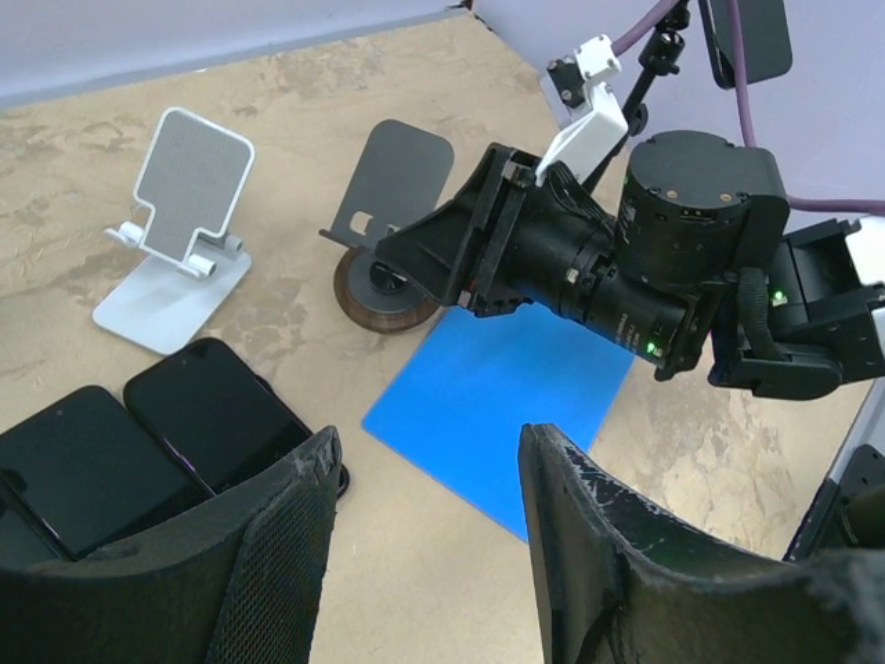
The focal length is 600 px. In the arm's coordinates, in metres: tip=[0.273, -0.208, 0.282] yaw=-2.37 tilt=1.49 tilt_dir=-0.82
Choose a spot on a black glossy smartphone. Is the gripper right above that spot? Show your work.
Black glossy smartphone: pixel (202, 401)
Where the gripper would land: (324, 642)
Offset right in the picture ≈ -0.102 m
Offset up in the picture ≈ 0.136 m
Picture right, in the arm's axes = (cos(yaw), sin(yaw)) = (cos(-2.37), sin(-2.37)) = (-0.717, -0.697)
Picture up, in the arm's axes = (-sin(yaw), cos(yaw)) = (0.697, -0.717)
Move = offset right × picture right + offset up × picture up = -0.102 × (-0.717, -0.697) + 0.136 × (0.697, -0.717) = (0.168, -0.026) m
Goal = tip + move = (0.273, -0.208) + (0.168, -0.026) = (0.441, -0.234) m
Distance to move = √(0.168² + (-0.026)²) = 0.170 m
Lined up (within 0.02 m)? 0.170 ≥ 0.02, so no
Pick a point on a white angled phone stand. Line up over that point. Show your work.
White angled phone stand: pixel (165, 300)
Where the gripper would land: (324, 642)
Offset right in the picture ≈ -0.149 m
Offset up in the picture ≈ 0.213 m
Picture right, in the arm's axes = (cos(yaw), sin(yaw)) = (cos(-2.37), sin(-2.37)) = (-0.717, -0.697)
Picture up, in the arm's axes = (-sin(yaw), cos(yaw)) = (0.697, -0.717)
Move = offset right × picture right + offset up × picture up = -0.149 × (-0.717, -0.697) + 0.213 × (0.697, -0.717) = (0.255, -0.049) m
Goal = tip + move = (0.273, -0.208) + (0.255, -0.049) = (0.528, -0.257) m
Distance to move = √(0.255² + (-0.049)²) = 0.260 m
Already lined up (within 0.02 m)? 0.260 ≥ 0.02, so no
